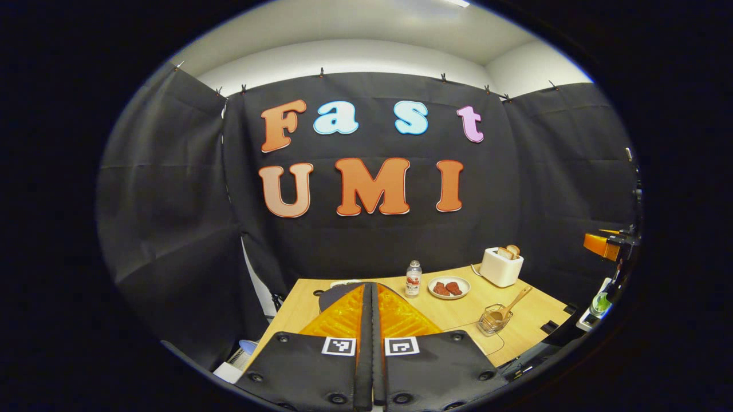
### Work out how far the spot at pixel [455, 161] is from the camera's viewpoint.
74.7 cm.

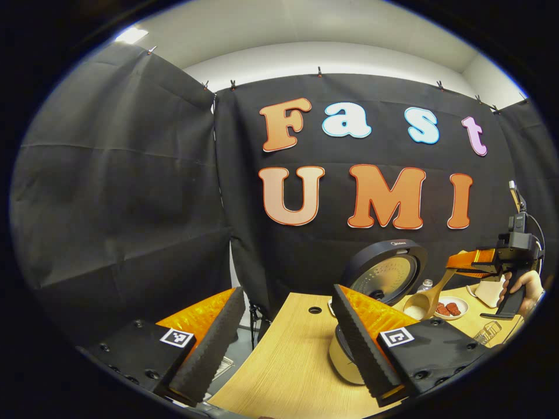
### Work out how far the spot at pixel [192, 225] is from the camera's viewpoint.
77.9 cm.

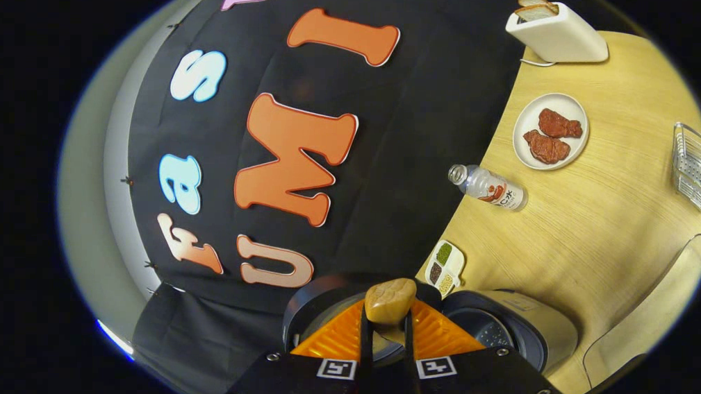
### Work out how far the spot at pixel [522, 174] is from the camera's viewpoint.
37.4 cm.

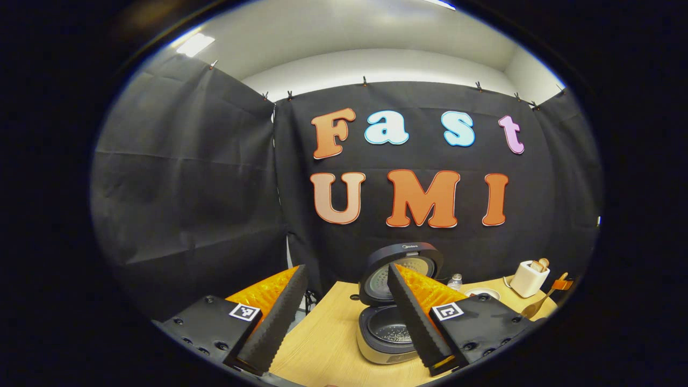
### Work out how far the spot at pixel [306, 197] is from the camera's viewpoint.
106.9 cm.

